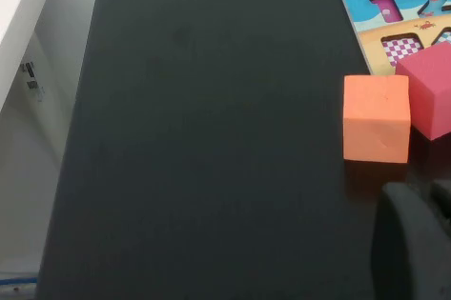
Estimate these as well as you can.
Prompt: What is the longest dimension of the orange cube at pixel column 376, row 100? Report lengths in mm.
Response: About 47 millimetres.

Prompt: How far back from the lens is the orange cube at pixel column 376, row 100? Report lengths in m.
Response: I'd say 0.312 metres.

